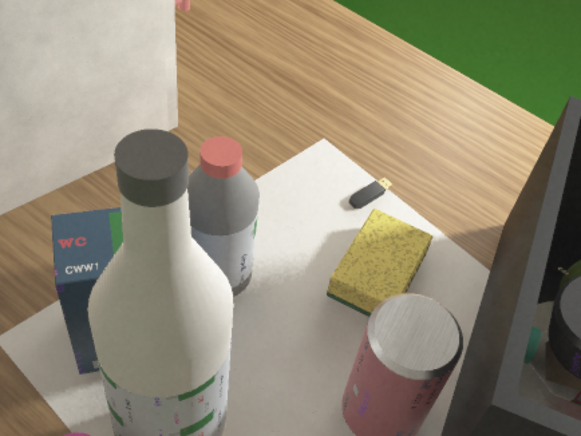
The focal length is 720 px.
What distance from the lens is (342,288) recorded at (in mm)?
610

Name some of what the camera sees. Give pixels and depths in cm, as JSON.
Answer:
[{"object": "sponge", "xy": [378, 262], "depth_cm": 62.3}, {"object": "bottle", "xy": [225, 210], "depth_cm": 53.4}, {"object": "can", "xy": [400, 369], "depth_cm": 45.5}]

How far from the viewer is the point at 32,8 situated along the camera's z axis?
0.539m

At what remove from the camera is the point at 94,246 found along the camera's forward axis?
0.490 m

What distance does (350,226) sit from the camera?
2.242ft

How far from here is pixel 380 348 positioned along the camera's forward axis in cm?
46.2

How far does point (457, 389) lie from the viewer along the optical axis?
0.565m

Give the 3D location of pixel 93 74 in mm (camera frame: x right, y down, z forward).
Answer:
(-164, -121, 617)

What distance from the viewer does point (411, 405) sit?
19.08 inches

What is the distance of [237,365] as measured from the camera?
1.903 feet

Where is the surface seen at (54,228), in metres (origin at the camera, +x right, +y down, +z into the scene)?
(-0.158, 0.007, 0.497)
